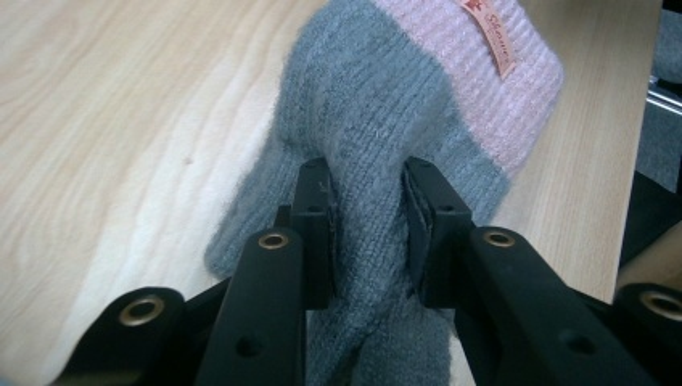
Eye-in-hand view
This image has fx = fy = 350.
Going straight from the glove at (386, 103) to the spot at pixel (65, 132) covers 19.5cm.
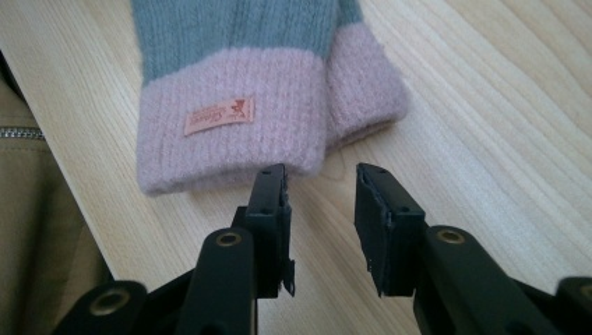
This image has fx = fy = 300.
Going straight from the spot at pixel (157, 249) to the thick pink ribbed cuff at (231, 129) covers 7.2cm.
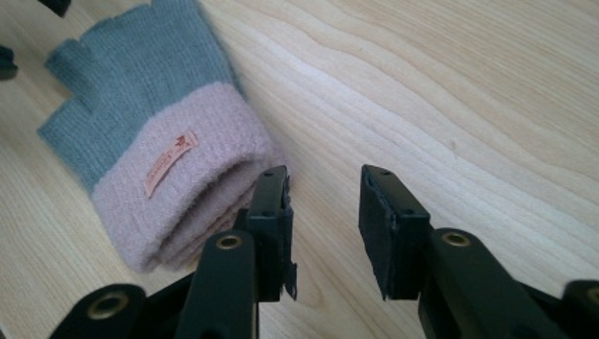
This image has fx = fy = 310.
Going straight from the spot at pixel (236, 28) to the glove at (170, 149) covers 10.2cm.
